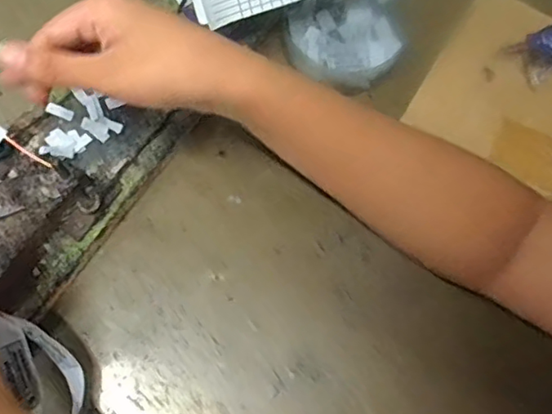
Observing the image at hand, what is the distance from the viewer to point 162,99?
0.296m

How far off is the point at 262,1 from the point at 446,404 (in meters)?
0.298

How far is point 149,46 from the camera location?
0.951 feet

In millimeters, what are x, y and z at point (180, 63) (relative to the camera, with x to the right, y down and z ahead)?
(-50, -74, 291)

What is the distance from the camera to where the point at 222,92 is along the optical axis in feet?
0.980

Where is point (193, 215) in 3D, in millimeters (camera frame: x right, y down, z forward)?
(-61, 6, 425)

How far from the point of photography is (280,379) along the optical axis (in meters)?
0.393

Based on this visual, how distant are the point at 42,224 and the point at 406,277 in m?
0.251

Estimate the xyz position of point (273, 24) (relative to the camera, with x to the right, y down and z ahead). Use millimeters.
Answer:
(-2, -148, 457)

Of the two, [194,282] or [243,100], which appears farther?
[194,282]

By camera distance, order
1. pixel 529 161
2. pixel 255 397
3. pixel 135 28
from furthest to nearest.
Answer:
pixel 529 161 → pixel 255 397 → pixel 135 28

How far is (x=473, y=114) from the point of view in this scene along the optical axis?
464mm

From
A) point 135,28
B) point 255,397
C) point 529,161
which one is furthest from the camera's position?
point 529,161

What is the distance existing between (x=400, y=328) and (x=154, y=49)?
9.80 inches

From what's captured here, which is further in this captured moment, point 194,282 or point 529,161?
point 529,161

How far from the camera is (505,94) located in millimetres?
466

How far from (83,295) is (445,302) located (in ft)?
0.823

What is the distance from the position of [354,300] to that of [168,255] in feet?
0.448

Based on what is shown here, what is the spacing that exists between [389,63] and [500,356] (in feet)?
0.739

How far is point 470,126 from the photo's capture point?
46.3 centimetres

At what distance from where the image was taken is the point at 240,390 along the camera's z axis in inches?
15.33

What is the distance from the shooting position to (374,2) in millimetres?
464

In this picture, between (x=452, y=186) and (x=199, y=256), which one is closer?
(x=452, y=186)
